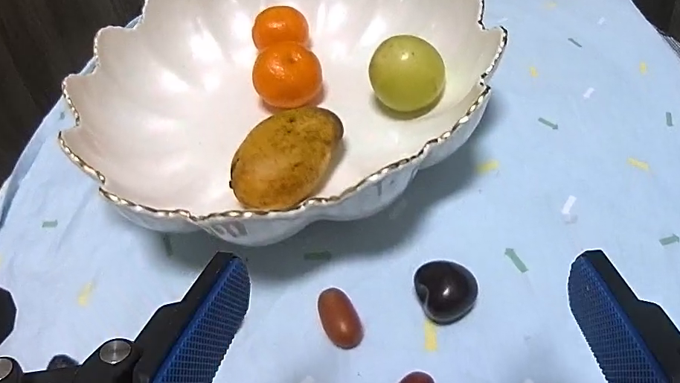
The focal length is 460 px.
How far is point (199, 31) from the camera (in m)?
0.346
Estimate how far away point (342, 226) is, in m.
0.243
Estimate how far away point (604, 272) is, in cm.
9.6
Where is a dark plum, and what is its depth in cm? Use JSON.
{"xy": [446, 291], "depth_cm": 19.1}
